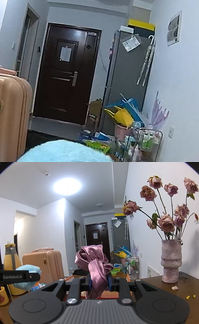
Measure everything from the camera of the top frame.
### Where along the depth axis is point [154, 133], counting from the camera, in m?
2.013 m

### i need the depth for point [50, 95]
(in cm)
474.0 cm

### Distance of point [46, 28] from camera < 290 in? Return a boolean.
true

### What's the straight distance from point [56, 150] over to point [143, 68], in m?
3.005 m

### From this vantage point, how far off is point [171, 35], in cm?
229.0 cm

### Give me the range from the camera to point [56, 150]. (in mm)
130 mm

